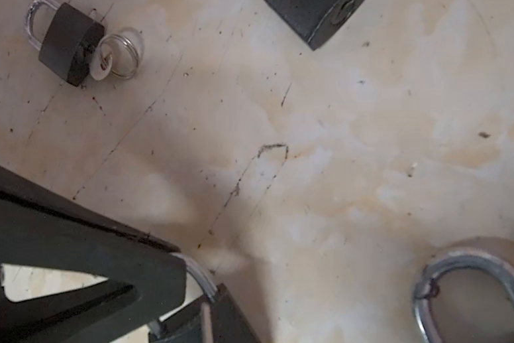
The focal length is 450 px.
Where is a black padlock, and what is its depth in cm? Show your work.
Position in the image: (73, 36)
Edge pixels: (44, 64), (77, 10)
Apparent size = sqrt((77 - 44)^2 + (64 - 10)^2) = 63 px
Real size: about 3.1 cm
Distance = focal length * real size / apparent size = 450 * 3.1 / 63 = 22.1 cm
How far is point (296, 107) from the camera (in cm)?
16.6
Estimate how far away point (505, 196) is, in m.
0.13
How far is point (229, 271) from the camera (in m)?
0.17
